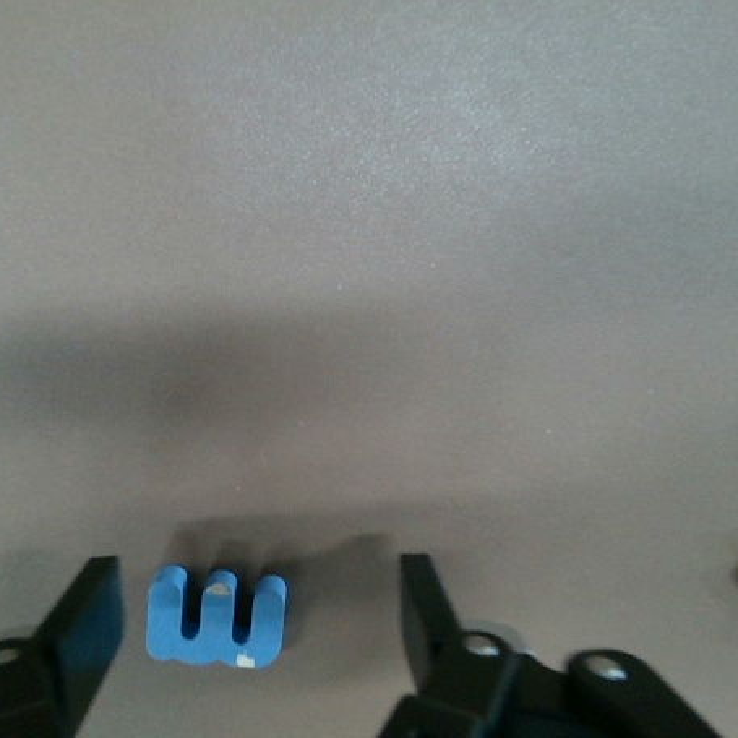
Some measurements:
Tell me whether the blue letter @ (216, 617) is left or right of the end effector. left
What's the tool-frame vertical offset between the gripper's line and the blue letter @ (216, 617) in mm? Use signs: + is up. -9
